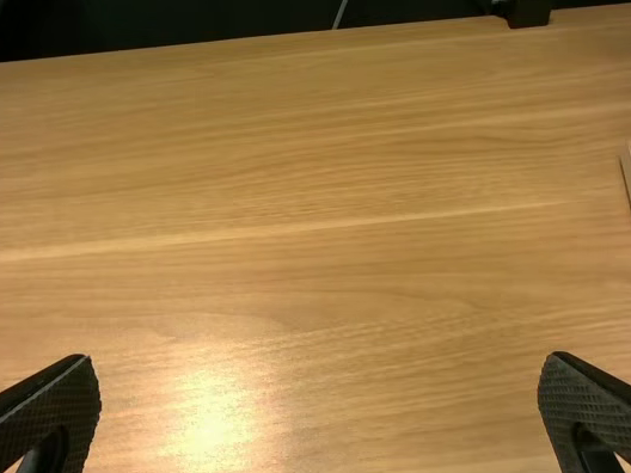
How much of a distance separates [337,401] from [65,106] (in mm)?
416

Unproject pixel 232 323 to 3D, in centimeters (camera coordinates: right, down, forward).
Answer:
(-4.6, 4.8, 26.2)

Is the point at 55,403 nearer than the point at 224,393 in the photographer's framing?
Yes

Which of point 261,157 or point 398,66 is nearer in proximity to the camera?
point 261,157

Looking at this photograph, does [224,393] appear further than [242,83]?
No

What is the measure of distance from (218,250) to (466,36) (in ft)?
1.318

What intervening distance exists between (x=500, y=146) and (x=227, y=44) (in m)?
0.355

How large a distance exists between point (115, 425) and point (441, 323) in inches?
6.73

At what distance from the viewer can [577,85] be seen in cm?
42.8

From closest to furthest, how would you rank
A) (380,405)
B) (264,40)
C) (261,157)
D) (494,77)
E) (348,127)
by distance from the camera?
(380,405), (261,157), (348,127), (494,77), (264,40)

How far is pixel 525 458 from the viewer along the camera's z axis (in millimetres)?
201

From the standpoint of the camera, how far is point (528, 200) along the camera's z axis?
1.047 feet

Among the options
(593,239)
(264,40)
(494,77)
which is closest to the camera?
(593,239)

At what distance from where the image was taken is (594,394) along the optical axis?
2.75 inches

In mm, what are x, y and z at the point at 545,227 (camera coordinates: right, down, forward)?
(147, -6, 299)

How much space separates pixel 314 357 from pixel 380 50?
38.7 centimetres

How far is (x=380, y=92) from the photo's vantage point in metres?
0.443

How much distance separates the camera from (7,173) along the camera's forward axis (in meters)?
0.387

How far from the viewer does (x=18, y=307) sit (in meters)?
0.281

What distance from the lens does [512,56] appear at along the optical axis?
1.571ft

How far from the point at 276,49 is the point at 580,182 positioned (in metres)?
0.358

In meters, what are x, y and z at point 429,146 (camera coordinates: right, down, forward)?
(0.091, -0.072, 0.372)

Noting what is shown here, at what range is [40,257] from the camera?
0.310 meters
